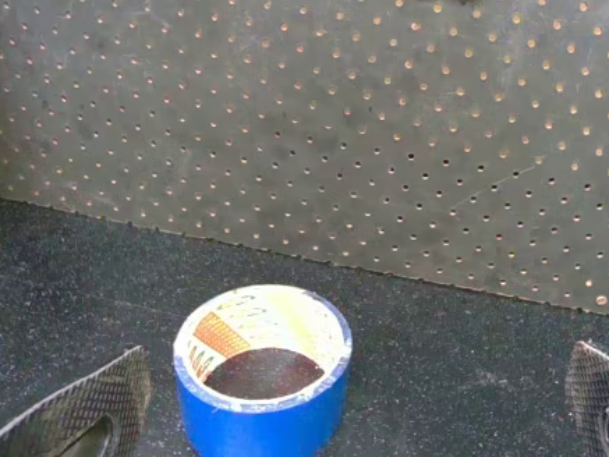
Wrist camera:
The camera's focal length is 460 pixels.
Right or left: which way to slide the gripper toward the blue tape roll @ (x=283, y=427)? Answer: left
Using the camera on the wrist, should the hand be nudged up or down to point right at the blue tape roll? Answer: down
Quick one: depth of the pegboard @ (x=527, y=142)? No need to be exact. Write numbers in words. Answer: thirteen inches
